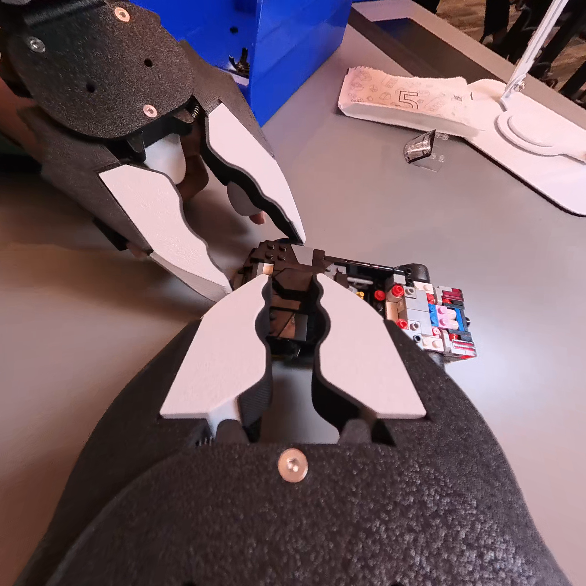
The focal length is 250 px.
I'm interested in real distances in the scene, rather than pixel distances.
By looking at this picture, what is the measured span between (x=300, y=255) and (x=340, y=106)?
0.238 m

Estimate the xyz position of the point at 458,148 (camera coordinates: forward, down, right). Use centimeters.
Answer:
(28.6, -16.8, 19.3)

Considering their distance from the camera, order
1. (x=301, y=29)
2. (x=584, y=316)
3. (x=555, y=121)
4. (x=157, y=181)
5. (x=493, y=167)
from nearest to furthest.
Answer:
1. (x=157, y=181)
2. (x=584, y=316)
3. (x=301, y=29)
4. (x=493, y=167)
5. (x=555, y=121)

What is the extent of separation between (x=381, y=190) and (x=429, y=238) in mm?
67

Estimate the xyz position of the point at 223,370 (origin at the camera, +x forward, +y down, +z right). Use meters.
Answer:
(0.074, 0.023, -0.021)

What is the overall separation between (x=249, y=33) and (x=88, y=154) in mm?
405

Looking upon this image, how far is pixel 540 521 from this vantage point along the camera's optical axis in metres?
0.137

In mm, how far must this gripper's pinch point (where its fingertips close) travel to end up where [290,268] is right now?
6

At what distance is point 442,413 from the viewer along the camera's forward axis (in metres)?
0.063

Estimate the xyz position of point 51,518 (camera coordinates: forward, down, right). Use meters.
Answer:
(0.121, 0.111, -0.119)

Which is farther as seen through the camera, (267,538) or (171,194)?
(171,194)

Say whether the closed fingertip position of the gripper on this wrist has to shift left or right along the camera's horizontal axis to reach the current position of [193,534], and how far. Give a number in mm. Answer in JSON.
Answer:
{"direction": "left", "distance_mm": 16}

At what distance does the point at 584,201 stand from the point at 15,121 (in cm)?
47.7

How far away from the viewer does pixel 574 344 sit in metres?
0.188

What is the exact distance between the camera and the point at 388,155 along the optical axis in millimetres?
270

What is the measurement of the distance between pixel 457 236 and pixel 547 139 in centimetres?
20.9

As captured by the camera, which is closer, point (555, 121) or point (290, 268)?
point (290, 268)

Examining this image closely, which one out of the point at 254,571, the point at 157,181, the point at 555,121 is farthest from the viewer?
the point at 555,121

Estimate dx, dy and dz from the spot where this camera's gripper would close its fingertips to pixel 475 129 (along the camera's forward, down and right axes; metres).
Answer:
(0.135, -0.178, 0.208)

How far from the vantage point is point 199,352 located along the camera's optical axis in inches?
3.16

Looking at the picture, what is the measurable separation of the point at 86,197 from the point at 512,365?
0.277m

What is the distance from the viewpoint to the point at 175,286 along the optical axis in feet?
0.592

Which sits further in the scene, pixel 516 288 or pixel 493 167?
pixel 493 167

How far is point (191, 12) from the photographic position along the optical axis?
0.334 meters

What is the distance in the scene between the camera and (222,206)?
21.8 cm

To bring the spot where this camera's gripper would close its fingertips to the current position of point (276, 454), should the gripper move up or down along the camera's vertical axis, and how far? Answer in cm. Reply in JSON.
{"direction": "down", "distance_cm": 4.2}

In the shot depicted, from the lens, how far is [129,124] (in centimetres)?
11.6
